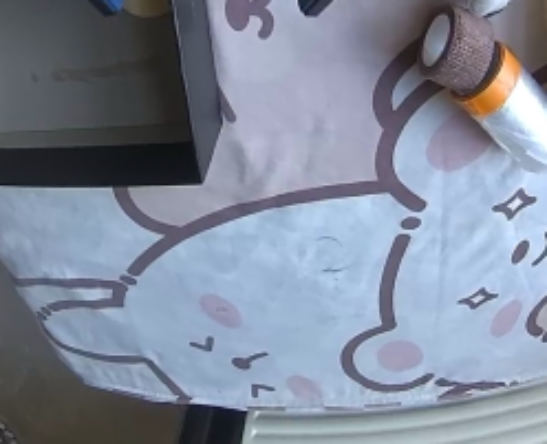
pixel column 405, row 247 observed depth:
35 centimetres
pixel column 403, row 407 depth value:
49 centimetres
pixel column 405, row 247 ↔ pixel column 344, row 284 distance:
6 centimetres
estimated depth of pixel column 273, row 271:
37 centimetres
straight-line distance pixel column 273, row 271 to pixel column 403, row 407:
26 centimetres
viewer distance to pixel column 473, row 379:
46 centimetres
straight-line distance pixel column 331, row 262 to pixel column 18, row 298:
60 centimetres
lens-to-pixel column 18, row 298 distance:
72 centimetres
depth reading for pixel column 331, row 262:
36 centimetres
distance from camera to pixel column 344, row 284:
38 centimetres
